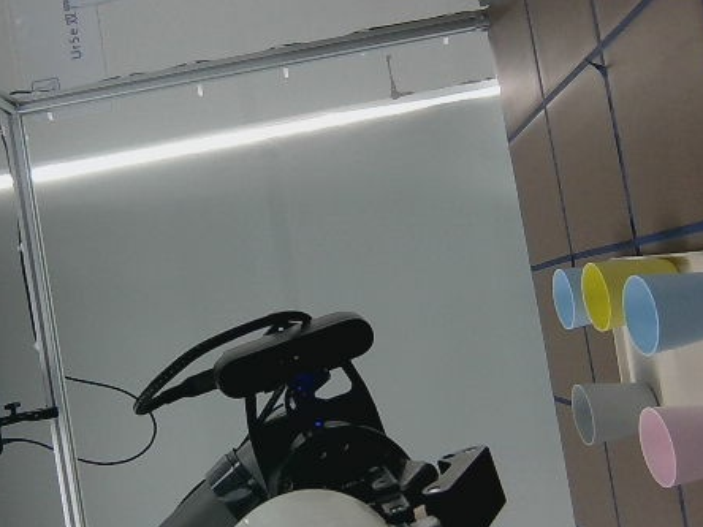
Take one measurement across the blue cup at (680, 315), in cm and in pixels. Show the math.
Real size ≈ 6.5 cm
Edges: (678, 275), (682, 346)
Size in pixels = √((682 - 678)² + (346 - 275)²) = 71 px
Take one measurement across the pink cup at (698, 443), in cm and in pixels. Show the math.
Real size ≈ 6.5 cm
Edges: (697, 407), (699, 478)
Size in pixels = √((699 - 697)² + (478 - 407)²) = 71 px
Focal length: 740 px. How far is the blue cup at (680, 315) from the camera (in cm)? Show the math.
Distance from the camera = focal length × real size / size in pixels = 740 × 6.5 / 71 = 67.7 cm
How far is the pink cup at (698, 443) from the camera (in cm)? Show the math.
Distance from the camera = focal length × real size / size in pixels = 740 × 6.5 / 71 = 67.7 cm
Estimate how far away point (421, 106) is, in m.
2.56
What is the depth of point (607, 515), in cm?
115.2
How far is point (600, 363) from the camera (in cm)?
106.3
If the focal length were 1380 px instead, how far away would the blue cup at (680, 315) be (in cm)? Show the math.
Distance from the camera = focal length × real size / size in pixels = 1380 × 6.5 / 71 = 126.3 cm
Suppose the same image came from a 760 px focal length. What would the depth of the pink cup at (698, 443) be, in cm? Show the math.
Distance from the camera = focal length × real size / size in pixels = 760 × 6.5 / 71 = 69.6 cm
